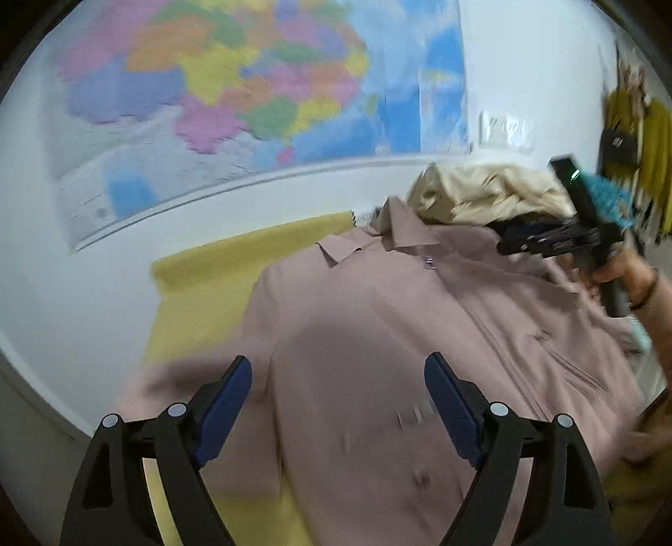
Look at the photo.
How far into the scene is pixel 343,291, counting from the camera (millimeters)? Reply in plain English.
In camera coordinates, pixel 343,291 has a depth of 342 millimetres.
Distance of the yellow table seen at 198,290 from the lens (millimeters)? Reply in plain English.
The yellow table seen at 198,290 sits 441 millimetres from the camera.
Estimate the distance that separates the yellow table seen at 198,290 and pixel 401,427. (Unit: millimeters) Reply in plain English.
The distance of the yellow table seen at 198,290 from pixel 401,427 is about 417 millimetres.
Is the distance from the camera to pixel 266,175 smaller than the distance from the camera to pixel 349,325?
Nope.
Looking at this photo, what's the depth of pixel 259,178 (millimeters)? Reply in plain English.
In camera coordinates, pixel 259,178 has a depth of 418 millimetres.
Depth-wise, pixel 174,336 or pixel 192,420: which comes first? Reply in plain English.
Between pixel 174,336 and pixel 192,420, the one more in the foreground is pixel 192,420.
